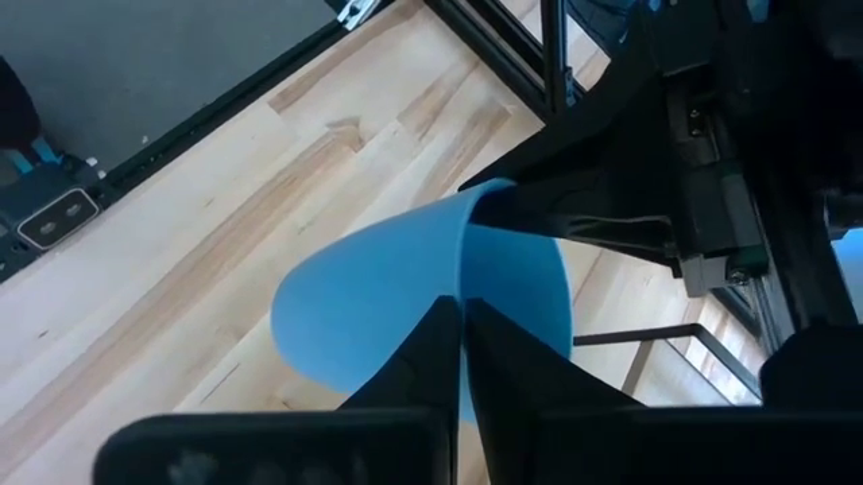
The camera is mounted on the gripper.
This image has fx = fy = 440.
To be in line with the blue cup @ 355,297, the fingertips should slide 0.034 m to the left.
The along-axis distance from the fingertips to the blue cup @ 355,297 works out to 0.027 m.
